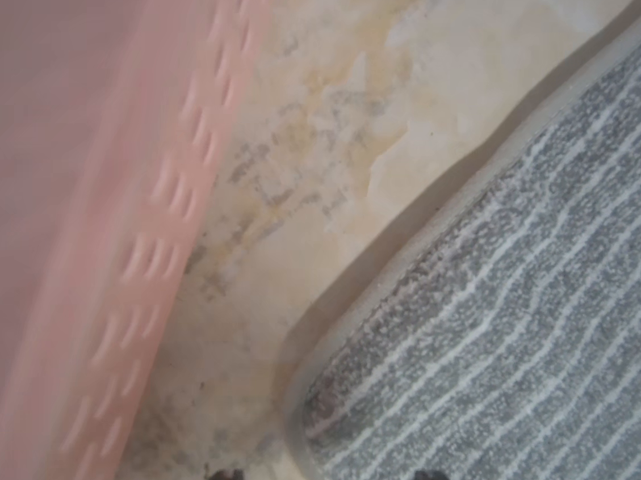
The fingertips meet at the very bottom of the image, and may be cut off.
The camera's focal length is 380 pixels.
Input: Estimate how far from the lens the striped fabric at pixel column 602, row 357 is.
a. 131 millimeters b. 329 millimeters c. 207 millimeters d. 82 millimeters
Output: a
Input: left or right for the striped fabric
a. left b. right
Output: b
